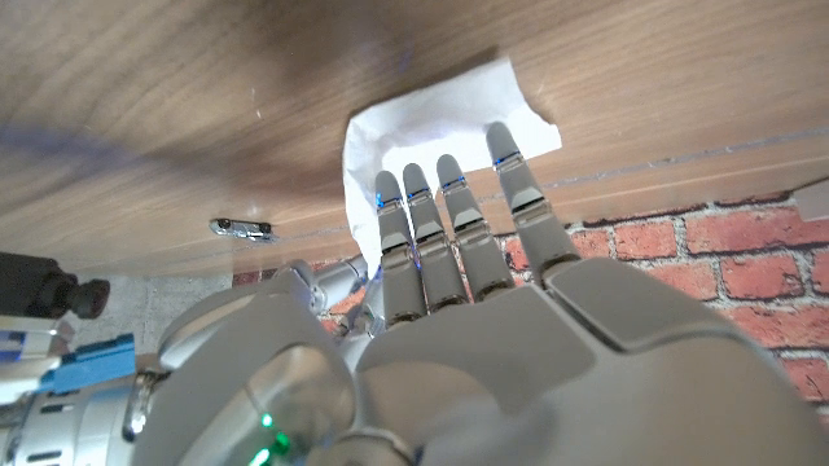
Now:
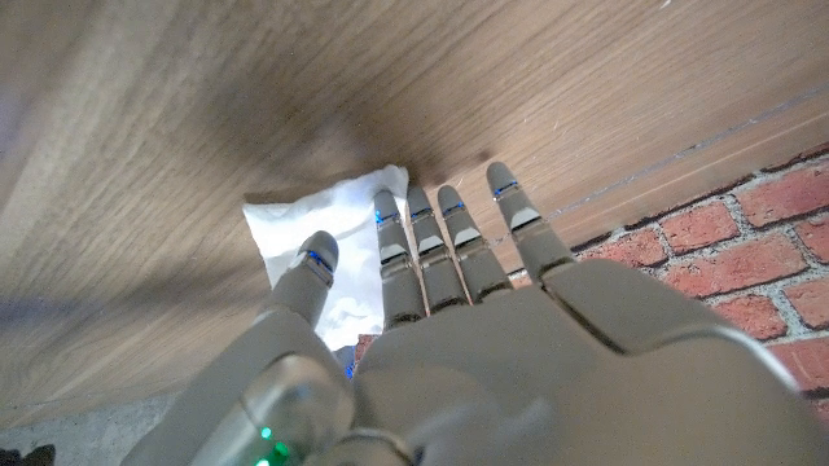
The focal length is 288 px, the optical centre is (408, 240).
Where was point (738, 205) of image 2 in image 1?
[684, 229]
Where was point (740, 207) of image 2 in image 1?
[685, 232]
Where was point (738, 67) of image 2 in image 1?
[738, 84]
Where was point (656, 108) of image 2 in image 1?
[646, 103]
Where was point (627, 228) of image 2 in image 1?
[585, 225]
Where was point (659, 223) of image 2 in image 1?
[614, 228]
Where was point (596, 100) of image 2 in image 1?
[589, 72]
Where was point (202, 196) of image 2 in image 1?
[75, 38]
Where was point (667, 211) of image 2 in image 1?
[624, 219]
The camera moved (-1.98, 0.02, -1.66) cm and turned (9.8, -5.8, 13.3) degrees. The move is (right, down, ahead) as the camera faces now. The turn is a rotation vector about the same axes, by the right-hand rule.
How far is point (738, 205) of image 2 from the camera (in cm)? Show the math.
In image 1: (684, 229)
Lens distortion: small
Corrected for the turn = (684, 229) rotated by (-9.8, 5.8, -13.3) degrees = (737, 206)
Shift in x = 737 - 738 = -1 px, too small to triangulate
Depth ≈ 45.7 cm
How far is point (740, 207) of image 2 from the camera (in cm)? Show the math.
In image 1: (685, 232)
Lens distortion: small
Corrected for the turn = (685, 232) rotated by (-9.8, 5.8, -13.3) degrees = (739, 209)
Shift in y = 209 - 207 = 2 px, too small to triangulate
Depth ≈ 45.6 cm
